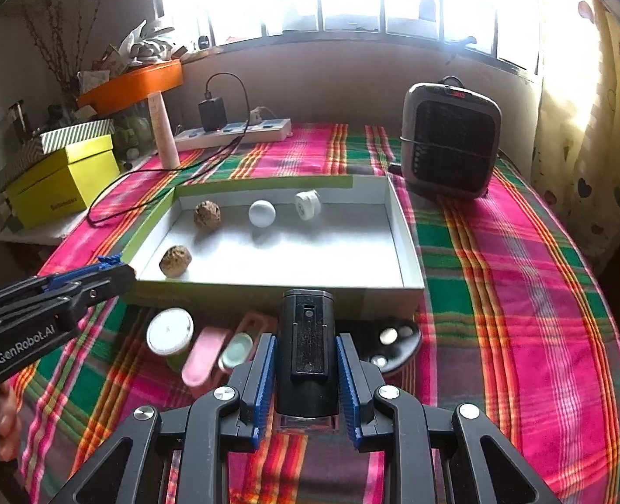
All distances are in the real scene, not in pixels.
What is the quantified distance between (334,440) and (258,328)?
0.082m

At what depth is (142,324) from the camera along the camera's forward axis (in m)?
0.184

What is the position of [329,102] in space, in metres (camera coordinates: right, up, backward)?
(0.048, 0.355, -0.566)

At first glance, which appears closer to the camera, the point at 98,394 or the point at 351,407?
the point at 351,407

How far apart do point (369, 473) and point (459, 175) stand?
0.301 m

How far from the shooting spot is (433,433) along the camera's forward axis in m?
0.058

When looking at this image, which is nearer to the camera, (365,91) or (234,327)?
(234,327)

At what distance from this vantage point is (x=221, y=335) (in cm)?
15.5

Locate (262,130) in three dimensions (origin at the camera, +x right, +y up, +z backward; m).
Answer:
(-0.083, 0.222, -0.448)

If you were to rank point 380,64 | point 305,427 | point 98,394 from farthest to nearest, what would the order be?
1. point 380,64
2. point 98,394
3. point 305,427

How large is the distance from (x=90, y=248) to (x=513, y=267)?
49.3 centimetres

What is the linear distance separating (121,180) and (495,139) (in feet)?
2.008

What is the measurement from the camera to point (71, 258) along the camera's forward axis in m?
0.259

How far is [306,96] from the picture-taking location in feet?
1.855

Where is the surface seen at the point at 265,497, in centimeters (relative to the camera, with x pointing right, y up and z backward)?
(-2.3, -13.0, -9.7)

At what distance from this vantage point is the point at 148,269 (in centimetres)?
22.7

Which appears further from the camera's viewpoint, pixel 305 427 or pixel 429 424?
pixel 305 427

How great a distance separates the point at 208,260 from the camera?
0.232 metres

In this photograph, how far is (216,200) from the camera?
0.290 m

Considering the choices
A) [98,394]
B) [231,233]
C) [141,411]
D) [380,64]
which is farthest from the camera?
[380,64]

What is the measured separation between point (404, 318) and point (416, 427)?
11.9 cm

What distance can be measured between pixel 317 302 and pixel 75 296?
0.124m

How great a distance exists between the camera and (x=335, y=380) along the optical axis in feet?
0.322
